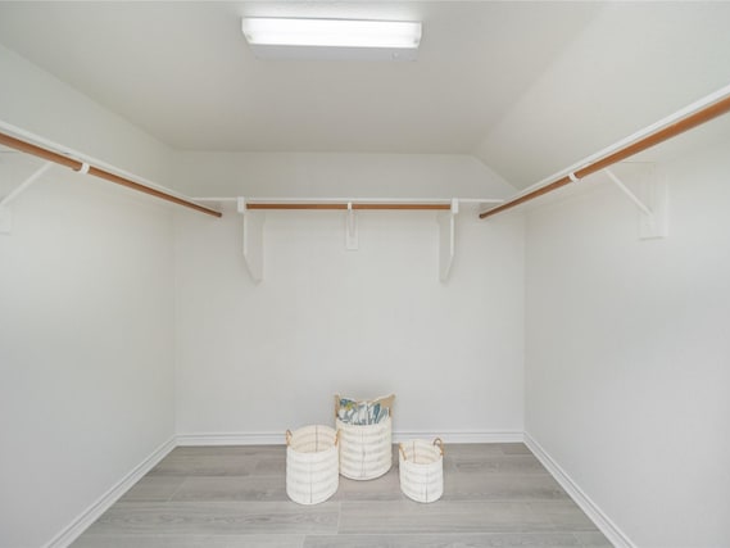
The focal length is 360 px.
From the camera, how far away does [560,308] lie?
2045 millimetres

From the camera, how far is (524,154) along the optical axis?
203 centimetres

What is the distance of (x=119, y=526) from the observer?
1.73m

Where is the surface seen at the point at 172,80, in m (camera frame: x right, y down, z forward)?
(-0.82, -0.83, 1.57)

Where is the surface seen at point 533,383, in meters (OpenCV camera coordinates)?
(1.14, 0.74, 2.38)

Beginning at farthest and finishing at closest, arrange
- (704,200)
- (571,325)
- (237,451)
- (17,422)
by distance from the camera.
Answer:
(237,451) > (571,325) > (17,422) > (704,200)

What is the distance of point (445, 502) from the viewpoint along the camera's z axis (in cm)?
184

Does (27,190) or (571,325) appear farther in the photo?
(571,325)

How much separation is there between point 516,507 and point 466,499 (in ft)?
0.81

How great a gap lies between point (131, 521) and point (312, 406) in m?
1.09

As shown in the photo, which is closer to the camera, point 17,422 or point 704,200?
point 704,200

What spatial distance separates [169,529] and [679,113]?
2466 millimetres

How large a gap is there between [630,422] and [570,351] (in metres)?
0.50

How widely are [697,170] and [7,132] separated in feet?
7.14

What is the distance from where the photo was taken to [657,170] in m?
1.33

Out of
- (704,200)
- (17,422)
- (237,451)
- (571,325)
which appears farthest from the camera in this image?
(237,451)

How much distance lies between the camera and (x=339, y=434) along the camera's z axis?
211 cm

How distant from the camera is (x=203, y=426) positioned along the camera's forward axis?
253 cm

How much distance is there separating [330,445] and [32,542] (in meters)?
1.35

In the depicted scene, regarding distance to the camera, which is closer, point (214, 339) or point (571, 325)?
point (571, 325)

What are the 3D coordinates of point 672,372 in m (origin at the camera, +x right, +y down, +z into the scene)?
(1.14, 0.36, 1.27)

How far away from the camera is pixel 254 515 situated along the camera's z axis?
1786mm

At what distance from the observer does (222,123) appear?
2.03m
